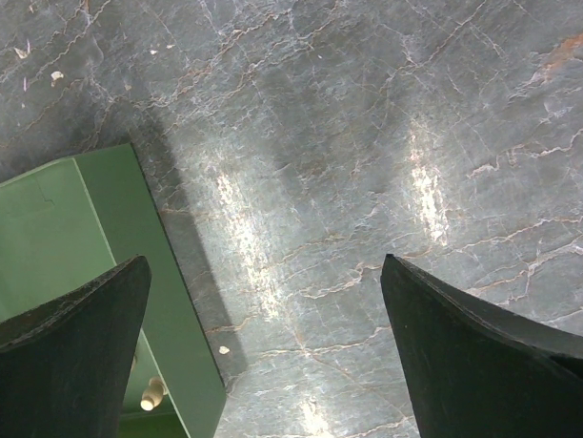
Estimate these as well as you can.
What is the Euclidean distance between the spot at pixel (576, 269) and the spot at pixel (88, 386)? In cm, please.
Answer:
24.7
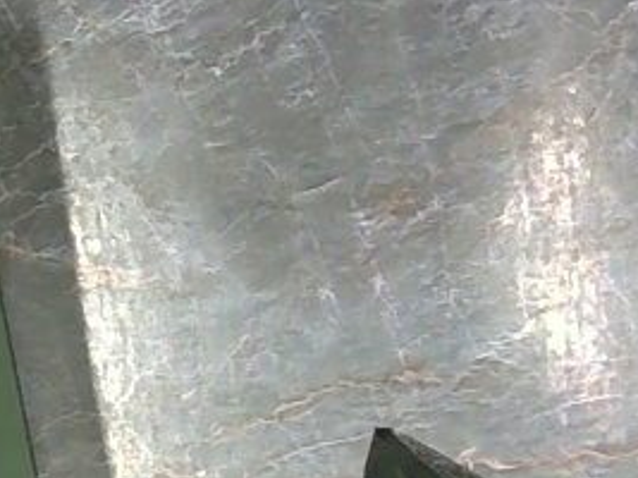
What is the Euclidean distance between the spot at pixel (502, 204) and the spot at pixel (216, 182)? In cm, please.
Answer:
6.4
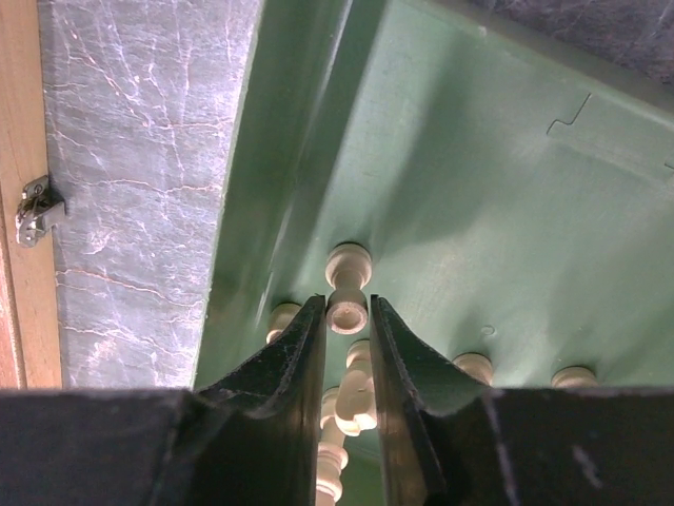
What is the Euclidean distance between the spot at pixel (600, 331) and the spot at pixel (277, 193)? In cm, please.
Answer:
12.7
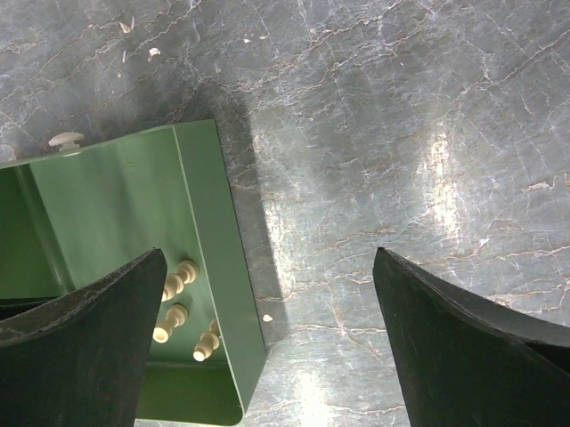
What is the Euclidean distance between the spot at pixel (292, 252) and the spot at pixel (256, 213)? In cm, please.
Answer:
3.7
